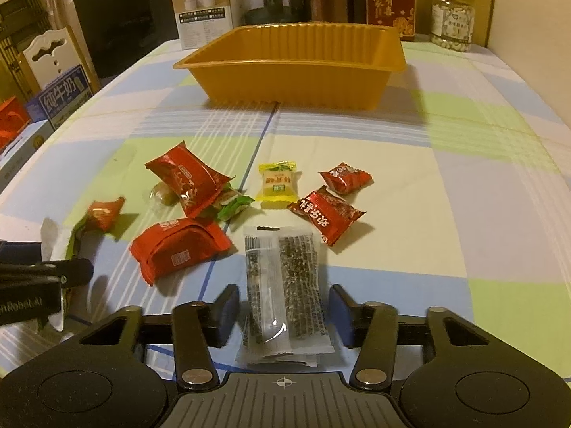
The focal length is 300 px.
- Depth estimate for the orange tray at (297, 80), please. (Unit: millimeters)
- 302 millimeters
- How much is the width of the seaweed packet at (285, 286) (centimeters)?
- 3.6 centimeters
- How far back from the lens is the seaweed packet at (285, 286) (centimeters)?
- 14.1 centimeters
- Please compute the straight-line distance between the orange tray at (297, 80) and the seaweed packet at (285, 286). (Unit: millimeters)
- 247 millimeters
